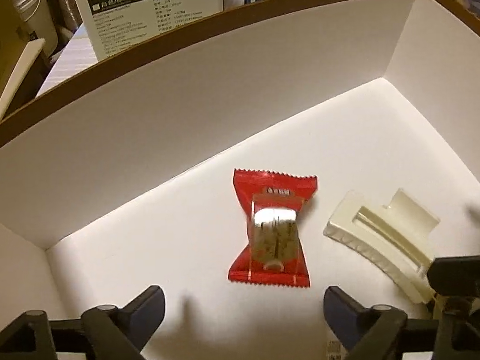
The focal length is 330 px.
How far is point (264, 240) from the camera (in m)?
0.19
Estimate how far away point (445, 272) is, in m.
0.12
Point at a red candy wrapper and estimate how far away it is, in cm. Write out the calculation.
Position in the image: (272, 199)
Edge pixels: (267, 284), (275, 172)
Size in pixels = √((275 - 267)² + (284 - 172)²) = 112 px
True size ≈ 6.9 cm
Depth = focal length · true size / size in pixels = 330 · 6.9 / 112 = 20.3 cm
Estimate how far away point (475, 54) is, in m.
0.18
